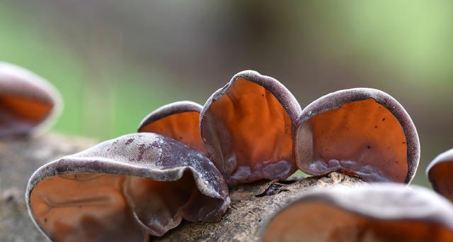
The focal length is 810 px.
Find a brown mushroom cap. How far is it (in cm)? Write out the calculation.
Location: (358, 136)
Edges: (297, 128), (419, 146)
Size in pixels = √((419 − 297)² + (146 − 128)²) = 123 px
True size ≈ 3.4 cm
Distance from the camera = focal length × true size ÷ size in pixels = 810 × 3.4 ÷ 123 = 22.4 cm
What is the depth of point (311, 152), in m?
0.224
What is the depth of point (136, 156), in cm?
21.0
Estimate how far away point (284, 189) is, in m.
0.223
